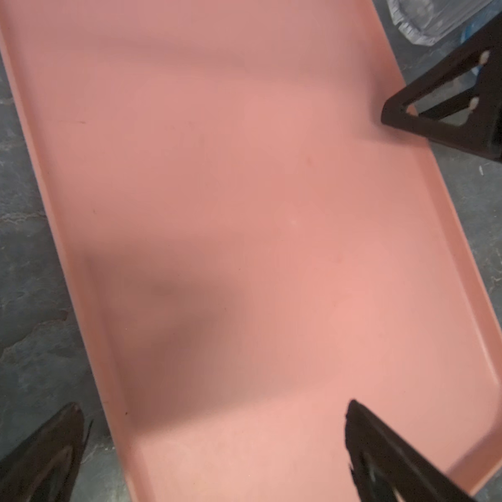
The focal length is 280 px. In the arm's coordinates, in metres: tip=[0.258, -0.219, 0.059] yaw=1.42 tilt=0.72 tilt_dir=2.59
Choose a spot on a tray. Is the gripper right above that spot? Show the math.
Tray: pixel (250, 174)
Where the gripper would land: (178, 380)
Error right in the picture ≈ 0.043 m
Error up in the picture ≈ 0.113 m
Picture right, in the arm's axes = (cos(yaw), sin(yaw)) = (cos(1.42), sin(1.42)) = (0.150, 0.989)
Picture up, in the arm's axes = (-sin(yaw), cos(yaw)) = (-0.989, 0.150)
Move = error right · picture right + error up · picture up = 0.043 · (0.150, 0.989) + 0.113 · (-0.989, 0.150) = (-0.105, 0.059) m
Target = tip + move = (0.258, -0.219) + (-0.105, 0.059) = (0.153, -0.160) m
Distance to move = √((-0.105)² + 0.059²) = 0.120 m
Lined up (within 0.02 m)? 0.120 ≥ 0.02, so no
